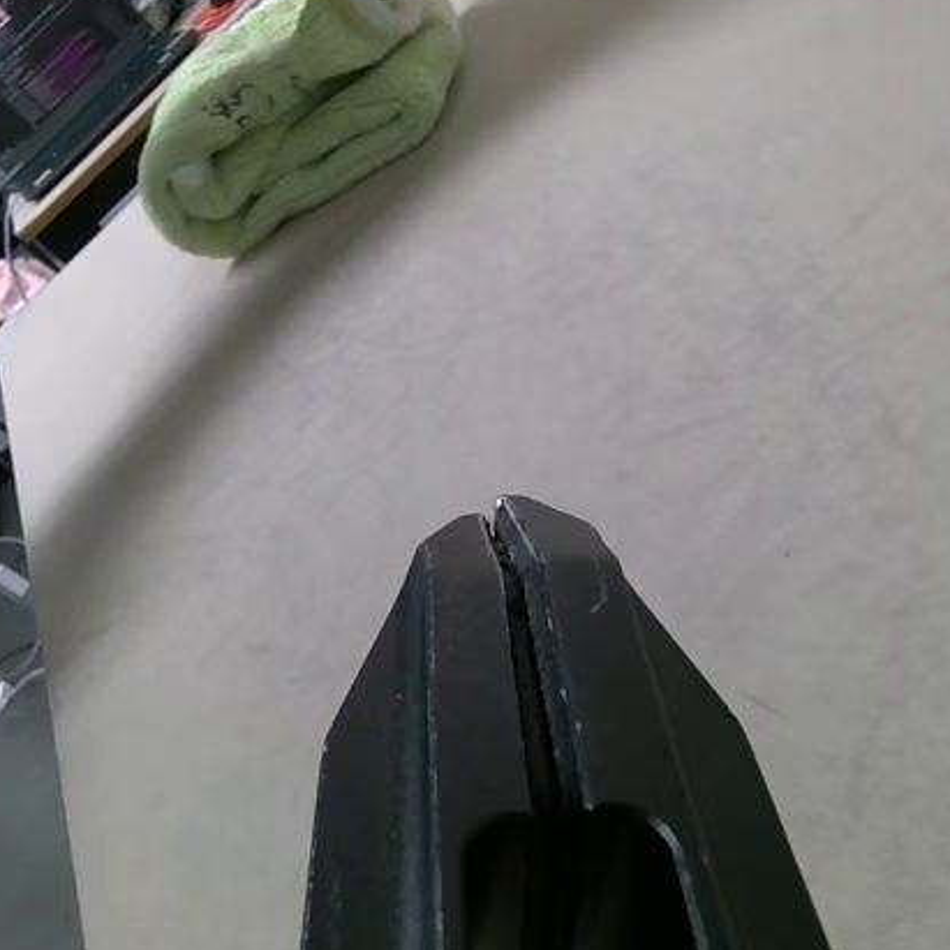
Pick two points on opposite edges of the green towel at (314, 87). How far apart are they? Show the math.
Real size ≈ 15.7 cm
Opposite edges: (144, 193), (449, 4)
Size in pixels = √((449 - 144)² + (193 - 4)²) = 359 px
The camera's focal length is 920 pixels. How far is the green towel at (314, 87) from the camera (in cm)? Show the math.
Depth = focal length · real size / size in pixels = 920 · 15.7 / 359 = 40.2 cm
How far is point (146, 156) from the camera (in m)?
0.394
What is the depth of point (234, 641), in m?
0.240
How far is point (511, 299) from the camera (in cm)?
25.8
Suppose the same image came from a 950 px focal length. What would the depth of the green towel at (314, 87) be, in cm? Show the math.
Depth = focal length · real size / size in pixels = 950 · 15.7 / 359 = 41.5 cm
